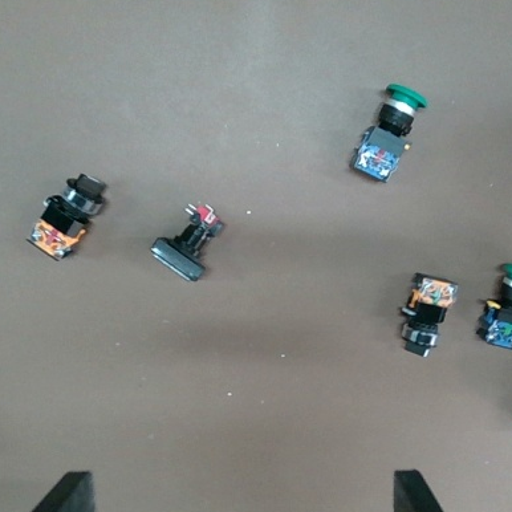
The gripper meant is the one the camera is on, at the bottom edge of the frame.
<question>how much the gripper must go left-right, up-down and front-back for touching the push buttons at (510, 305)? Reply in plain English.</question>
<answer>The push buttons at (510, 305) are 237mm to the right, 16mm up and 330mm forward.</answer>
